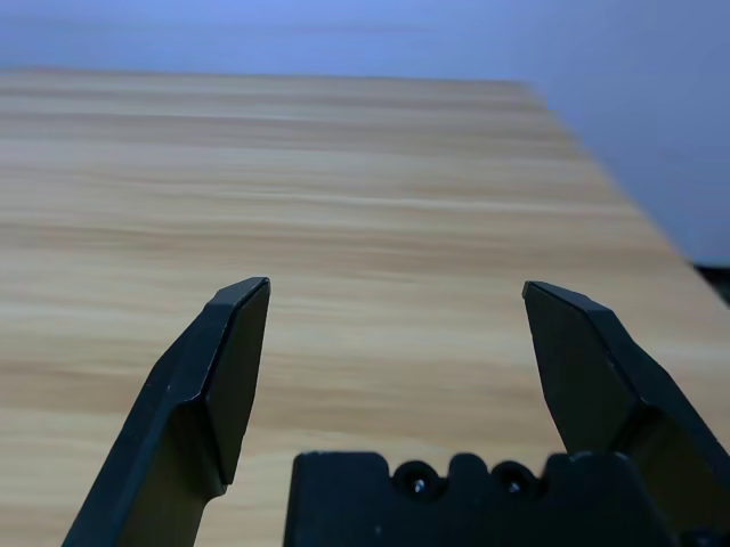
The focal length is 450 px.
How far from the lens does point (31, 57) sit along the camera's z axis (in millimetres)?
684

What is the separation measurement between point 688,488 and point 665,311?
1.021 feet

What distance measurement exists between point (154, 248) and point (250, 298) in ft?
1.00

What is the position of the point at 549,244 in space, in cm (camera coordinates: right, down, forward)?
(17.1, -2.6, 40.2)

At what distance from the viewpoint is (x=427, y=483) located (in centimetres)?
6.2

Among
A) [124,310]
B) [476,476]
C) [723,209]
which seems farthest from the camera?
[723,209]

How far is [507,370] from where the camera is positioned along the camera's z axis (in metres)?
0.28

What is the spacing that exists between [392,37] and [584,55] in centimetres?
30.8

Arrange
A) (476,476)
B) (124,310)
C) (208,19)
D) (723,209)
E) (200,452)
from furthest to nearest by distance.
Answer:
(723,209)
(208,19)
(124,310)
(200,452)
(476,476)

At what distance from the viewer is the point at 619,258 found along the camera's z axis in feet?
1.27

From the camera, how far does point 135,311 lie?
0.31 m

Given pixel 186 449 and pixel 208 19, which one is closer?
pixel 186 449

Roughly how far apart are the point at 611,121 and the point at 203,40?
0.67m

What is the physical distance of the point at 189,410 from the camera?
0.08m

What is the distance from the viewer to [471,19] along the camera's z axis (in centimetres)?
65.2

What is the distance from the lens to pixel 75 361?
0.915 ft

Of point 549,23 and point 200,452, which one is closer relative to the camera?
point 200,452

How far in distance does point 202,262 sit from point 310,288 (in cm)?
9.2

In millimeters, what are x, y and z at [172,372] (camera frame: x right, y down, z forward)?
(-34, 18, 81)

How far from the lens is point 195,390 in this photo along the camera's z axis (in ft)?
0.25

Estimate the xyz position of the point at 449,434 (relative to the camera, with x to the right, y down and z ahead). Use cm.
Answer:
(5.1, 9.0, 24.9)

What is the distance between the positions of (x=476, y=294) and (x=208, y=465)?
28.9 centimetres

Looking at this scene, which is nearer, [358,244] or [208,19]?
[358,244]
